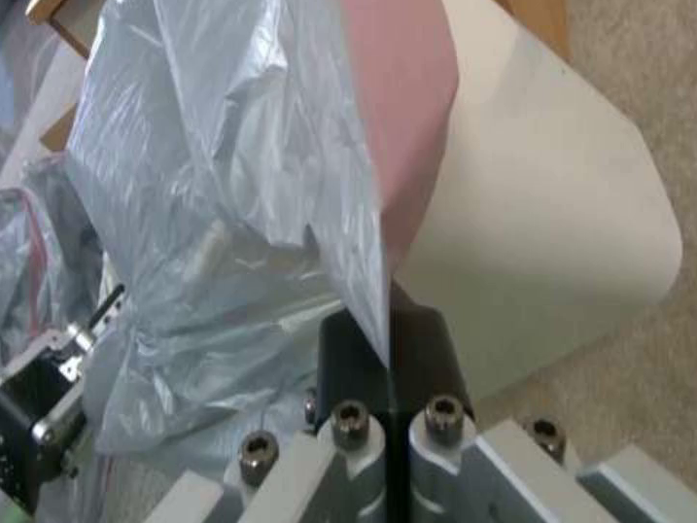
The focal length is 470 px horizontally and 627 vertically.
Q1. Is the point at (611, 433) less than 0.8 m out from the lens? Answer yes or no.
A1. yes

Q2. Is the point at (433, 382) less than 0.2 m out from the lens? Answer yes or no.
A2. yes

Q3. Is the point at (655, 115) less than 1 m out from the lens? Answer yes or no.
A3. yes

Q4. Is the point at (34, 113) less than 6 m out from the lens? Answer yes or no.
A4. yes

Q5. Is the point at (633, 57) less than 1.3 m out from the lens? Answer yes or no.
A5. yes

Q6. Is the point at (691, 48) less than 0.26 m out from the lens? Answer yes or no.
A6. no

